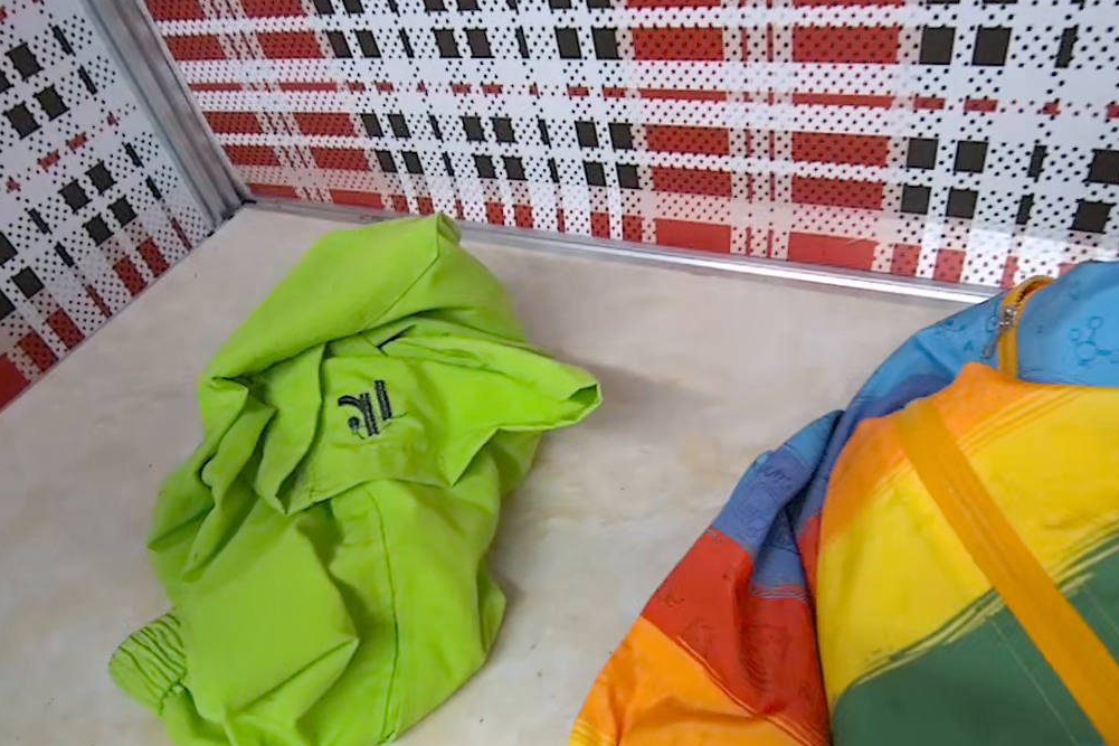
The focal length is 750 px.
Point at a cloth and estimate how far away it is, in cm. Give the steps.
Position in the image: (337, 537)
Edge pixels: (199, 446), (489, 572)
Span in the image = sqrt((489 - 199)^2 + (572 - 446)^2) = 316 px
True span ≈ 16.2 cm
Depth = focal length * true span / span in the image = 750 * 16.2 / 316 = 38.4 cm
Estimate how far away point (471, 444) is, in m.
0.402
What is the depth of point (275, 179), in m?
0.794
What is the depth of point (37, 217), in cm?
68.0
